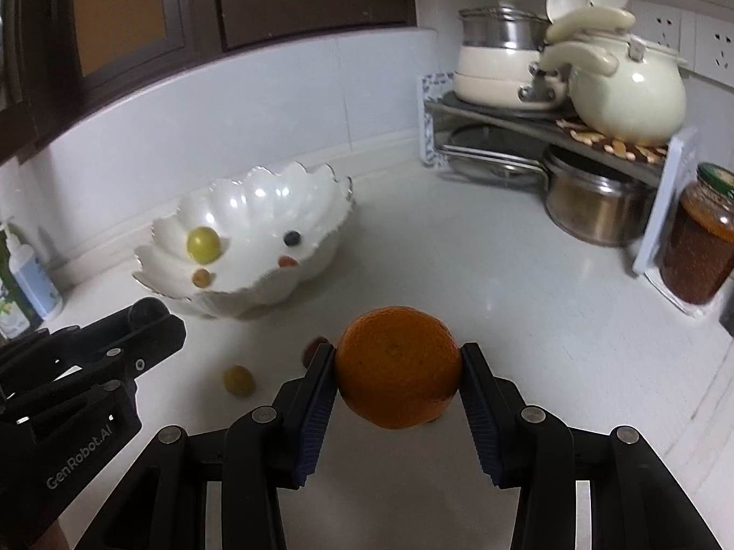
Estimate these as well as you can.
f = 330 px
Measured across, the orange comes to 4.2 cm.
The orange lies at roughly 10.2 cm from the camera.
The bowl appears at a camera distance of 45.2 cm.
